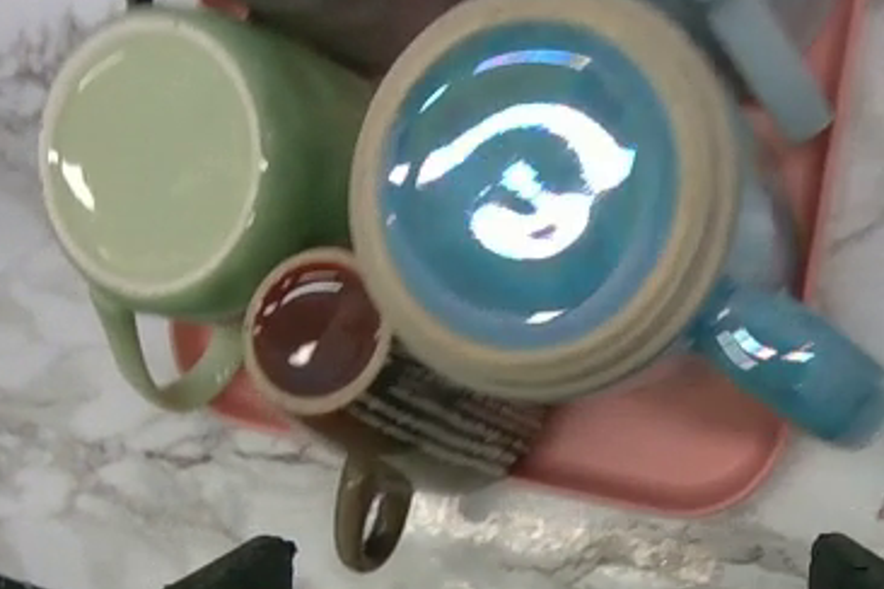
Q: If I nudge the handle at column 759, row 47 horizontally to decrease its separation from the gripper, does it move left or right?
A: left
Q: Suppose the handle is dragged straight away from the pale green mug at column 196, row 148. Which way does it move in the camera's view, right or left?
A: right
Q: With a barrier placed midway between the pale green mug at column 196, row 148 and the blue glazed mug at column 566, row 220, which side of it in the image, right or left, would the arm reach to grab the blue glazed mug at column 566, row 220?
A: right
